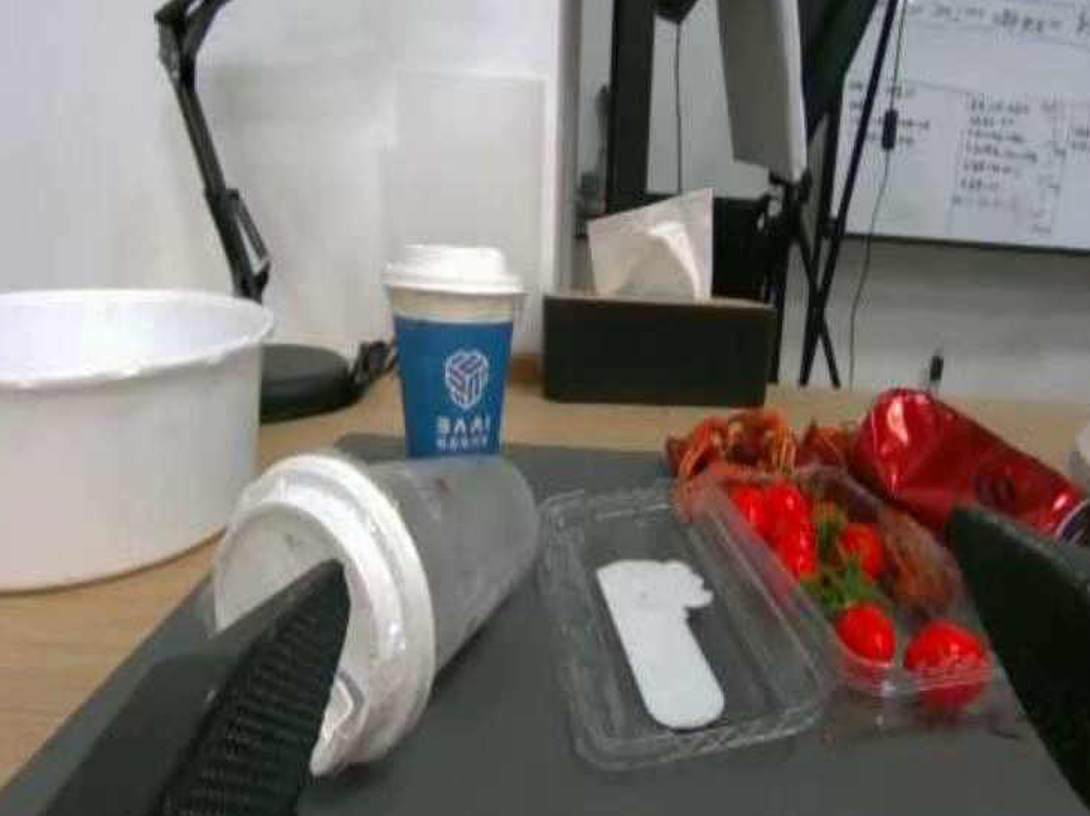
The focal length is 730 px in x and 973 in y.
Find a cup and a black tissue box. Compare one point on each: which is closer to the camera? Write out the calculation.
Cup: at (458, 298), depth ≈ 42.2 cm
Black tissue box: at (637, 350), depth ≈ 71.0 cm
Compare the depths: 42.2 < 71.0
Answer: cup
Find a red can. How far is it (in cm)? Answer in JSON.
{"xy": [930, 459], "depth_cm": 45.5}
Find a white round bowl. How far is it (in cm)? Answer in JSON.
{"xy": [63, 437], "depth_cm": 35.0}
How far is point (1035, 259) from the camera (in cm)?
263.3
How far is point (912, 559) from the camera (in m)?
0.397
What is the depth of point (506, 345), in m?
0.455
